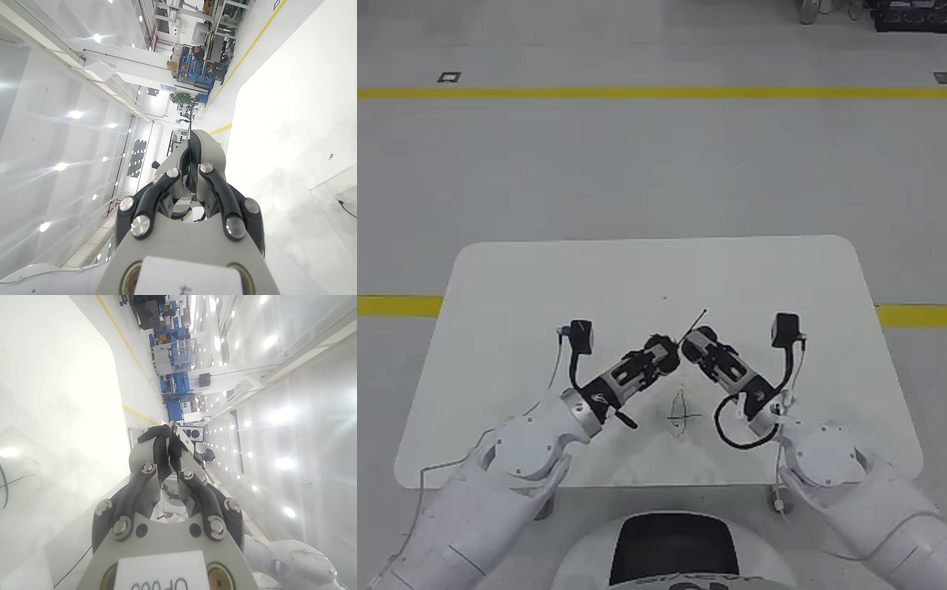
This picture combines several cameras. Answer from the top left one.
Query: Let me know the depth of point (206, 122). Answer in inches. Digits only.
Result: 178.9
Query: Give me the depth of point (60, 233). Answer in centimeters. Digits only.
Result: 423.4
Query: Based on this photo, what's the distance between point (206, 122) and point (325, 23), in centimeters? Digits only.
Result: 429.2
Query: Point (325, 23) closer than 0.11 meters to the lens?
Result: no
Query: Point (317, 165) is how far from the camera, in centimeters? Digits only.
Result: 24.2
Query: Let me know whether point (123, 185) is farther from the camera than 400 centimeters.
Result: yes
